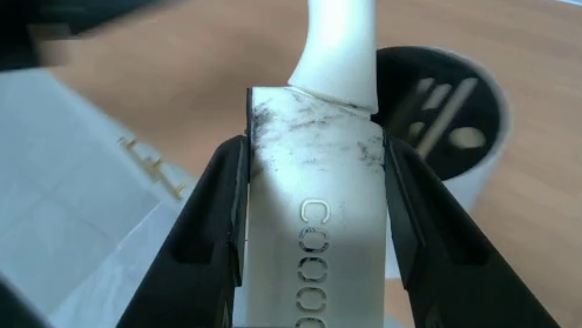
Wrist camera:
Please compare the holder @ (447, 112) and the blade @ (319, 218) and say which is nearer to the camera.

blade

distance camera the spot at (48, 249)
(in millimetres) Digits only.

1138

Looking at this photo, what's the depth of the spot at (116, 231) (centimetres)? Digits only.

131.1

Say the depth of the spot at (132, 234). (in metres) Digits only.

1.388

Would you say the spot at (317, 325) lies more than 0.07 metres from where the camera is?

Yes.

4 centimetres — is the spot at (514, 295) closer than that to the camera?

No.

